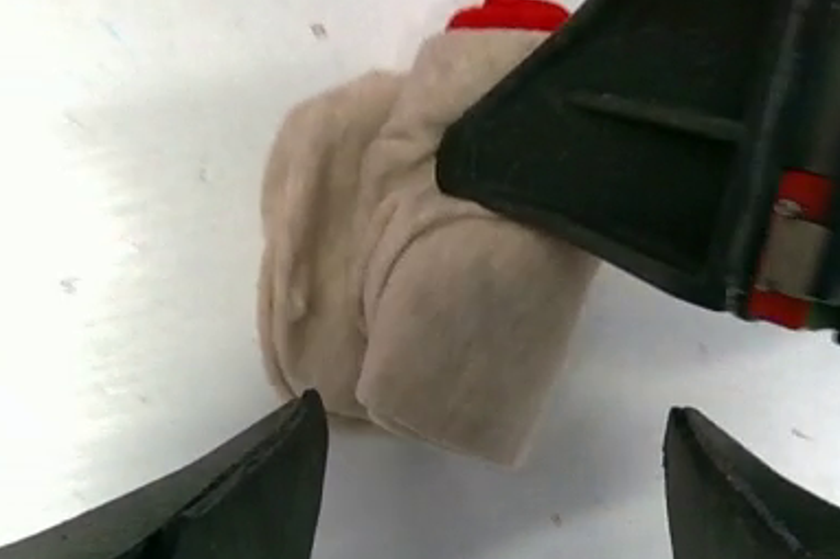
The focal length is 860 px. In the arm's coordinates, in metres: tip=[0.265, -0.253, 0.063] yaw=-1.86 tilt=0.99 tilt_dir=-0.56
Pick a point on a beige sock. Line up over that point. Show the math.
Beige sock: pixel (413, 305)
Where the gripper would land: (467, 418)
Error right in the image ≈ -0.011 m
Error up in the image ≈ 0.021 m
Image right, in the arm's axes = (cos(yaw), sin(yaw)) = (cos(-1.86), sin(-1.86)) = (-0.285, -0.958)
Image up, in the arm's axes = (-sin(yaw), cos(yaw)) = (0.958, -0.285)
Move = error right × image right + error up × image up = -0.011 × (-0.285, -0.958) + 0.021 × (0.958, -0.285) = (0.023, 0.005) m
Target = tip + move = (0.265, -0.253) + (0.023, 0.005) = (0.288, -0.248) m
Length of the move = √(0.023² + 0.005²) = 0.024 m
Lined up before the move (within 0.02 m)? 0.024 ≥ 0.02, so no
